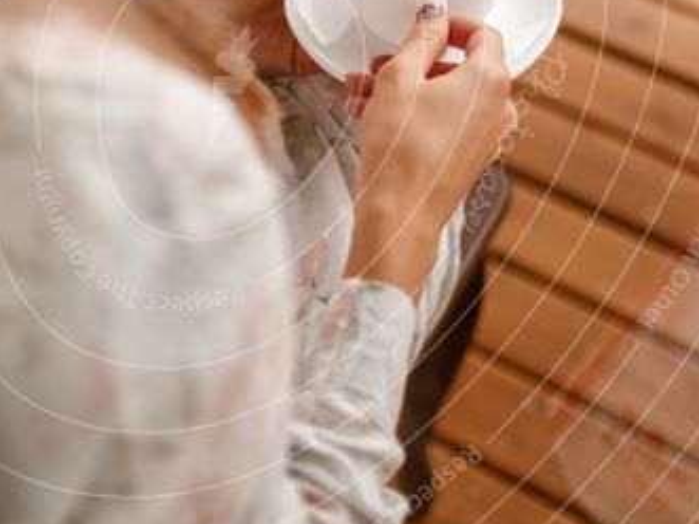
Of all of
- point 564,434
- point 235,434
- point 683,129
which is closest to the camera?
point 235,434

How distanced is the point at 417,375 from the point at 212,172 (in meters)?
0.13

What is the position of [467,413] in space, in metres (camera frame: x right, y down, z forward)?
(0.06, 0.07, 0.68)

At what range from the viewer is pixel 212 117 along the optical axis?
542 mm

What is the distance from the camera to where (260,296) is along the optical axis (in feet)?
1.70

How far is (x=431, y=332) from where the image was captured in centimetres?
59

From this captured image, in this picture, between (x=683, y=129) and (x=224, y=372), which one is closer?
(x=224, y=372)

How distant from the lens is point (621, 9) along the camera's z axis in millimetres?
956

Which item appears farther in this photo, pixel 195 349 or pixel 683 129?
pixel 683 129

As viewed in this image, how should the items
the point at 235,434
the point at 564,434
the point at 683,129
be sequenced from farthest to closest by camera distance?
1. the point at 683,129
2. the point at 564,434
3. the point at 235,434

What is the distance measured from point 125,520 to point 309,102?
181 millimetres

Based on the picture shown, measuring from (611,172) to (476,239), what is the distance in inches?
11.8

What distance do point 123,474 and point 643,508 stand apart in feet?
0.86

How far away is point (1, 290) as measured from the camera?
494 millimetres

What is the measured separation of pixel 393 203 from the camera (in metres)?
0.51

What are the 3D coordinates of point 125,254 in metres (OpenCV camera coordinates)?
(-0.08, 0.00, 0.51)

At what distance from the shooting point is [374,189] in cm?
51

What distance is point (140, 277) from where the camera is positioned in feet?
1.67

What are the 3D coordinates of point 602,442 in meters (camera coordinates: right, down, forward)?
(0.12, 0.08, 0.65)

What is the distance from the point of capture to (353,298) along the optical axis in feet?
1.68

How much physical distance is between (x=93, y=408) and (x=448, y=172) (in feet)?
0.52

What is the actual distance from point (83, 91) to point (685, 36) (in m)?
0.54

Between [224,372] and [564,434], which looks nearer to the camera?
[224,372]
